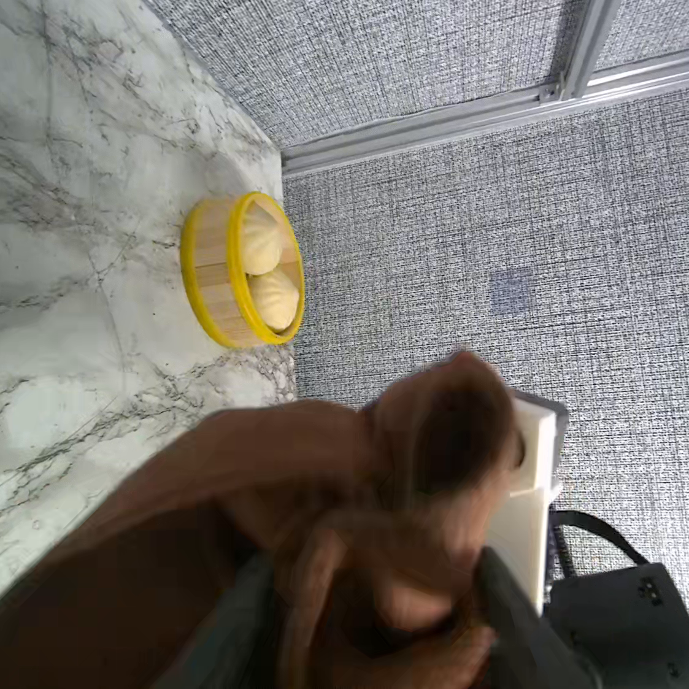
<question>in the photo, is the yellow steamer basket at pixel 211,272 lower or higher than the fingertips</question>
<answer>higher</answer>
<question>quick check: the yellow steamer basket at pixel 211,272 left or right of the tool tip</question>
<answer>left</answer>
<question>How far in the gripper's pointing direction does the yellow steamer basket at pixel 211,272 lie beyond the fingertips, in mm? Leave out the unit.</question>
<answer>321</answer>
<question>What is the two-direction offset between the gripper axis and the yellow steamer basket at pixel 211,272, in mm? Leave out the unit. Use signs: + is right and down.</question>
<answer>-147, 45</answer>
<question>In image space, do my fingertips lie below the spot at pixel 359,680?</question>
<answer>no</answer>
